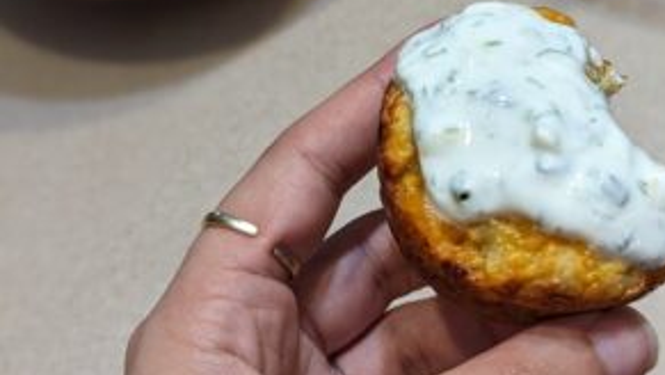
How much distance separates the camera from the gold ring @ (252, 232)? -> The camera sees the gold ring @ (252, 232) at a depth of 36.5 centimetres.
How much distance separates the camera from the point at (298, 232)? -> The camera sees the point at (298, 232) at a depth of 37.1 centimetres.
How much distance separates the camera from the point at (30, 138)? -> The camera sees the point at (30, 138) at a depth of 47.9 centimetres.
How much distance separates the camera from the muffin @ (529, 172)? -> The camera sees the muffin @ (529, 172) at a depth of 32.8 centimetres.
